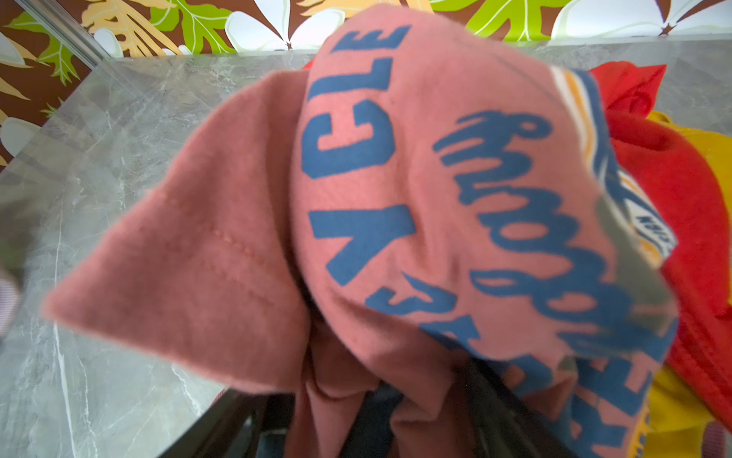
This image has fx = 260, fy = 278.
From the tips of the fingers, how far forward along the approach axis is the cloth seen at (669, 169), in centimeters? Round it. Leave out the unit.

7

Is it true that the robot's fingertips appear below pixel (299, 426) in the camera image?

No

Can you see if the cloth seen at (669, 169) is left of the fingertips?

No

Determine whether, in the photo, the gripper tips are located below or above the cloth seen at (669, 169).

Below

